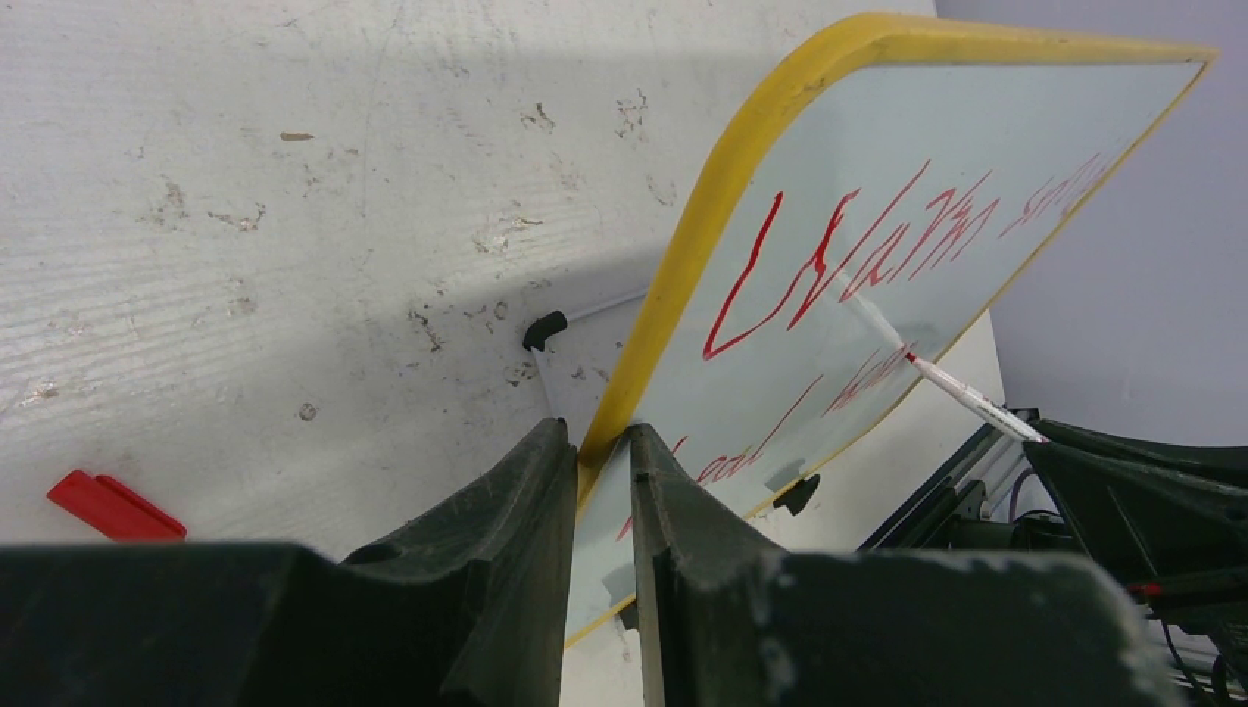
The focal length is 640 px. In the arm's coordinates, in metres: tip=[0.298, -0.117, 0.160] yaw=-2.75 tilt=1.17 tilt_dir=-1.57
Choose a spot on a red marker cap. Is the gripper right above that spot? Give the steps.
Red marker cap: pixel (114, 505)
Where the gripper would land: (598, 433)
Error right in the picture ≈ -0.081 m
Error up in the picture ≈ -0.024 m
Picture right, in the arm's axes = (cos(yaw), sin(yaw)) = (cos(-2.75), sin(-2.75)) = (-0.924, -0.382)
Picture up, in the arm's axes = (-sin(yaw), cos(yaw)) = (0.382, -0.924)
Move = error right · picture right + error up · picture up = -0.081 · (-0.924, -0.382) + (-0.024) · (0.382, -0.924) = (0.066, 0.053) m
Goal = tip + move = (0.298, -0.117) + (0.066, 0.053) = (0.364, -0.064) m
Length of the move = √(0.066² + 0.053²) = 0.085 m
Lined up (within 0.02 m)? 0.085 ≥ 0.02, so no
